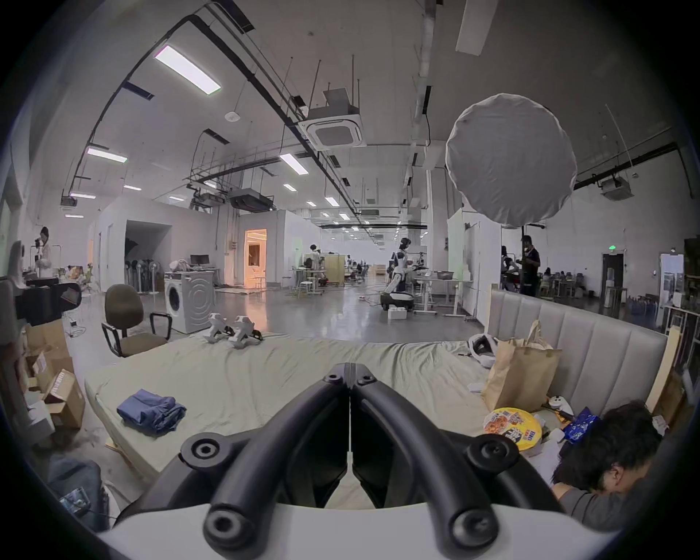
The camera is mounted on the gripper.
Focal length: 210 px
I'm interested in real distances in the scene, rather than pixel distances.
**Compute the norm of the vector from the spot at pixel (444, 238) to the spot at pixel (245, 138).**
Approx. 6.94 meters.

**Compute the norm of the vector from the spot at pixel (375, 303) to the spot at pixel (353, 143).**
Approx. 3.66 meters.

**Compute the norm of the vector from the spot at pixel (405, 283) to the spot at pixel (443, 380).**
Approx. 3.71 meters.

**Need depth of the spot at pixel (443, 380) from the camera.**
Approx. 0.75 meters.

